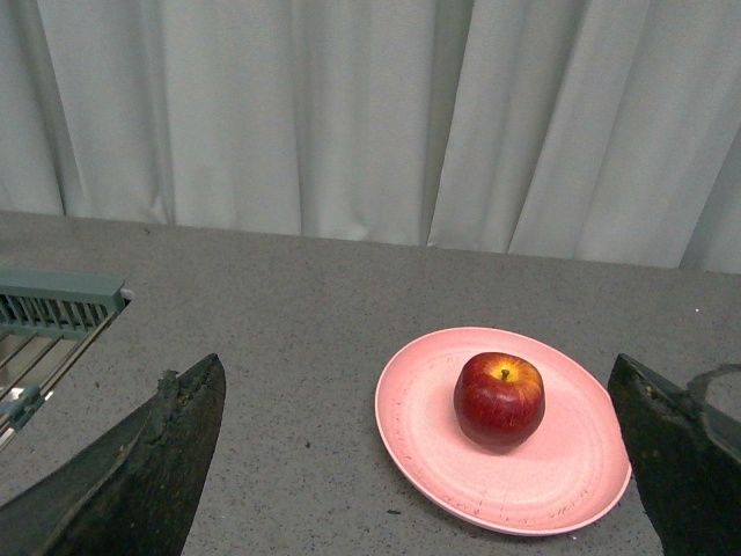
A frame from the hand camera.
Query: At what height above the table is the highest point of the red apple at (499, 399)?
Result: 0.080 metres
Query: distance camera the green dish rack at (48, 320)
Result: 0.628 metres
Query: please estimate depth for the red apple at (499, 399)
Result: 0.370 metres
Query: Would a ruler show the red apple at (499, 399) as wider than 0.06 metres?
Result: Yes
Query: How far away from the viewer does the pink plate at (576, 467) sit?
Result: 0.397 metres
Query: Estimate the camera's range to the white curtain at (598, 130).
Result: 0.603 metres
